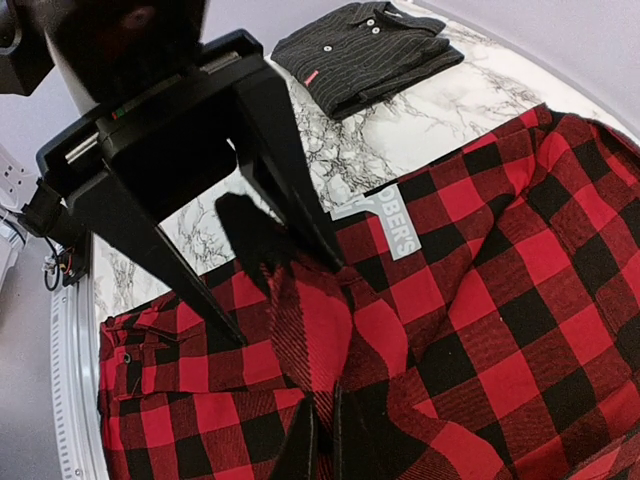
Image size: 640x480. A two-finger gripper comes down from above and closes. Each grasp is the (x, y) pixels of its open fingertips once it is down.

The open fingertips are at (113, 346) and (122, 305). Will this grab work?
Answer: Yes

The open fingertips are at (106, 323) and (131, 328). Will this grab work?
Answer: No

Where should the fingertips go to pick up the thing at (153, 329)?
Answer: [[129, 342], [130, 307]]

